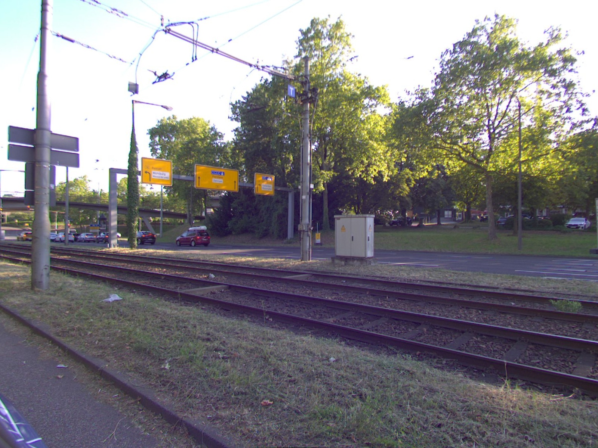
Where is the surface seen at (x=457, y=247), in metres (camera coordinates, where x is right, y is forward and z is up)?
(12.07, 28.45, -1.73)

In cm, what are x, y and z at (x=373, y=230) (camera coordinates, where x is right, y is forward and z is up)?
(264, 1316, -22)

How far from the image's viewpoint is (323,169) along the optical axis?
39.7 m

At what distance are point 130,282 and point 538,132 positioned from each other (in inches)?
1041

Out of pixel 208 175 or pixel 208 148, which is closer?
pixel 208 175

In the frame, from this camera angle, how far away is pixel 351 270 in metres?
12.3

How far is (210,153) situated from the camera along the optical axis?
47.0 meters

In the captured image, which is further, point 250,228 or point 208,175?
point 250,228

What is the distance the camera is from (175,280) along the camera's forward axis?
11112mm

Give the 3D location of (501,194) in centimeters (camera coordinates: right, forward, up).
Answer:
(1994, 3662, 279)

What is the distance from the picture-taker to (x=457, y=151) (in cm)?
2983

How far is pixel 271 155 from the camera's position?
44.3m

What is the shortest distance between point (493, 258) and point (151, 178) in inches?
963

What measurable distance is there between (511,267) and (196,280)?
41.6 feet

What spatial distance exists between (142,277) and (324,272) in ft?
19.9

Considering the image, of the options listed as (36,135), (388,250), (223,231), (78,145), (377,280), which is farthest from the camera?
(223,231)

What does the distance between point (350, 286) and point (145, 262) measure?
12.6 m

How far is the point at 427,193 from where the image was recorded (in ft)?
179

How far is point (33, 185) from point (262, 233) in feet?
119

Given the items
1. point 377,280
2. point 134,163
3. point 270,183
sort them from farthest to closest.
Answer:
point 270,183 > point 134,163 > point 377,280

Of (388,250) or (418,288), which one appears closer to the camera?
(418,288)

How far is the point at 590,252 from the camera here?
22.7m

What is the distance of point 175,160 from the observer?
54995 mm
